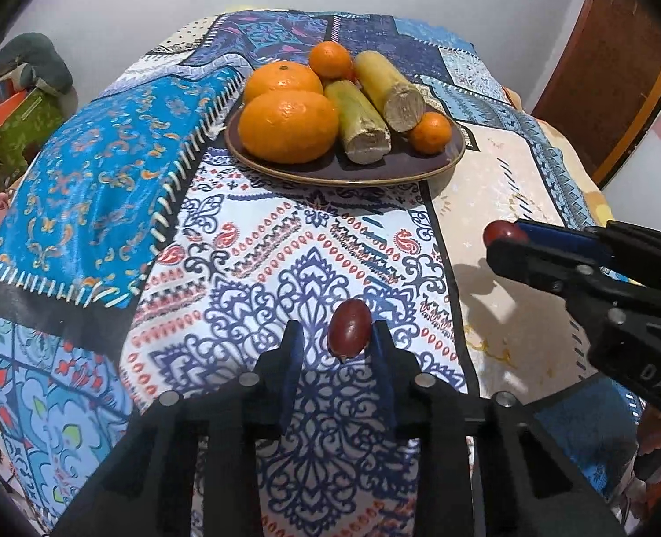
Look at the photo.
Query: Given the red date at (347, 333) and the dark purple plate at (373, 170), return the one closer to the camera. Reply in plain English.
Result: The red date.
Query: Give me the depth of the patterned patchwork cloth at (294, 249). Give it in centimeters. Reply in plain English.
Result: Maybe 14.7 cm.
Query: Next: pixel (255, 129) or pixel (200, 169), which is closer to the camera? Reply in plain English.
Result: Pixel (255, 129), it seems.
